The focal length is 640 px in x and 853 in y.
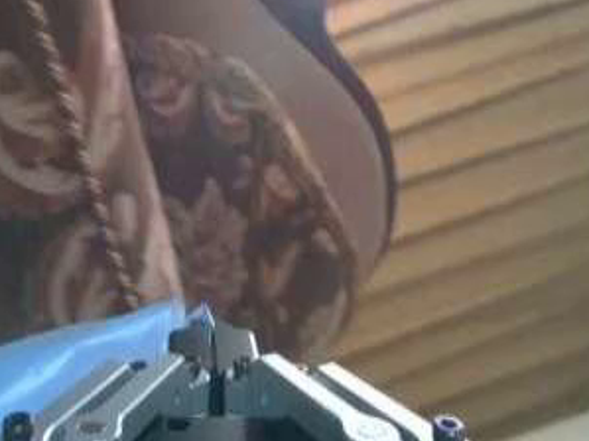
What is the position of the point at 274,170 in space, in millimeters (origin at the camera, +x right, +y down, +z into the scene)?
(-50, -86, 1465)

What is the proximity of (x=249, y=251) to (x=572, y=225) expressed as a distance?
6.526 feet

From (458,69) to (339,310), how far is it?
1.12 meters

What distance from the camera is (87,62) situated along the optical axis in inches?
23.20

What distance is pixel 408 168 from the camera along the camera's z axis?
2687mm

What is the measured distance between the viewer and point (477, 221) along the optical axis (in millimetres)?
2880

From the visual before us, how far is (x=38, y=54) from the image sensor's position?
54.6cm

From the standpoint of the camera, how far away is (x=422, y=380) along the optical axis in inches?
124.70

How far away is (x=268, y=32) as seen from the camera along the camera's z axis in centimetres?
163.9

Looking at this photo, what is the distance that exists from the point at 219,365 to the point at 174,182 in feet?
3.71

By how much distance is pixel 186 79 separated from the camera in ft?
4.18

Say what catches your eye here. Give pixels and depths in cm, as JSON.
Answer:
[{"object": "sofa", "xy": [32, 8], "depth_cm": 53.0}]

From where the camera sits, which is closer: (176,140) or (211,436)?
(211,436)

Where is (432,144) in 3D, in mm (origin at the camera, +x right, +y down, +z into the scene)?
(529, -232, 2669)

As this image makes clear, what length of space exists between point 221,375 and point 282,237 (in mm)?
1353

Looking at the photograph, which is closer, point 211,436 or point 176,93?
point 211,436

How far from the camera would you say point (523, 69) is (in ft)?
8.62
